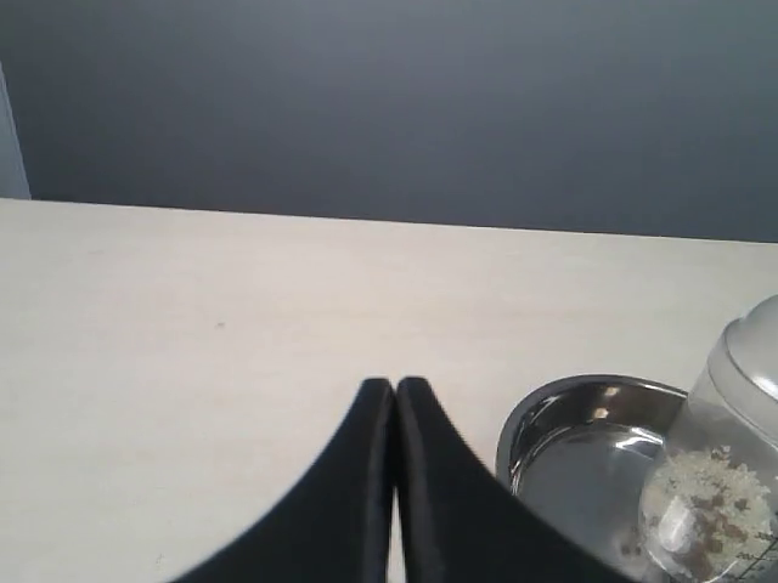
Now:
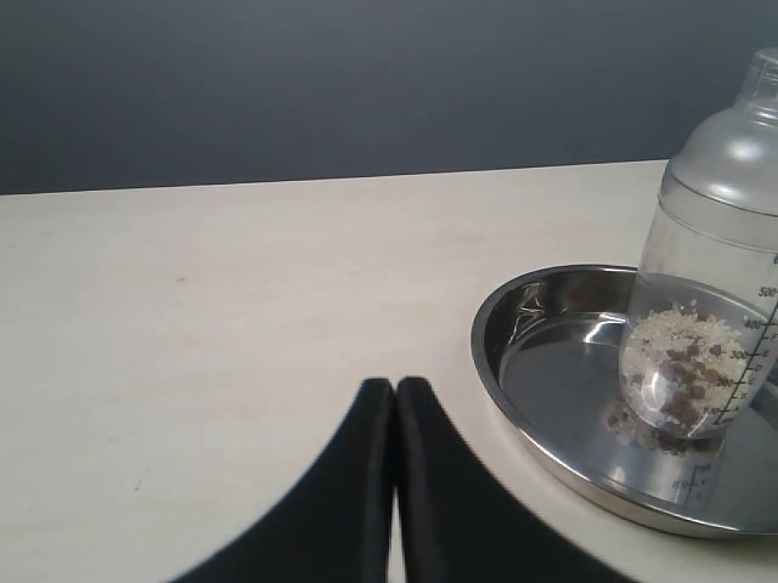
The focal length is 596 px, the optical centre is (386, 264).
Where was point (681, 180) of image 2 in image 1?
[733, 357]
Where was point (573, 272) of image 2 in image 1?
[609, 382]
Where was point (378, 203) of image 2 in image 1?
[424, 257]
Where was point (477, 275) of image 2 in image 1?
[512, 357]
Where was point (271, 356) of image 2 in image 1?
[301, 427]
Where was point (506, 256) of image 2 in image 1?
[544, 339]
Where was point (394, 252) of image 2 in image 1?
[433, 318]
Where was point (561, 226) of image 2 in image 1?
[604, 309]
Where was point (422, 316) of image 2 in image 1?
[452, 400]
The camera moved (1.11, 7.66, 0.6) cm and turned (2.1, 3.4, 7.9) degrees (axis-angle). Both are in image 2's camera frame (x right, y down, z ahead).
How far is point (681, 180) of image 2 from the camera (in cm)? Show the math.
In image 1: (733, 357)
Lens distortion: small
Corrected for the turn = (733, 357) rotated by (-2.1, -3.4, -7.9) degrees = (699, 331)
Disparity in y = 331 - 180 = 151 px
Pixels from centre = 331 - 264 = 67 px
Depth = (focal length · move down - pixels from centre · move ahead) / disparity = (596 · 7.66 - 67 · 0.6) / 151 = (4565.36 - 40.2) / 151 = 4525.16 / 151 = 30.0 cm
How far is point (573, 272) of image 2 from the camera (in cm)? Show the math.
In image 1: (609, 382)
Lens distortion: small
Corrected for the turn = (609, 382) rotated by (-2.1, -3.4, -7.9) degrees = (586, 373)
Disparity in y = 373 - 272 = 101 px
Pixels from centre = 373 - 264 = 109 px
Depth = (focal length · move down - pixels from centre · move ahead) / disparity = (596 · 7.66 - 109 · 0.6) / 101 = (4565.36 - 65.4) / 101 = 4499.96 / 101 = 44.6 cm
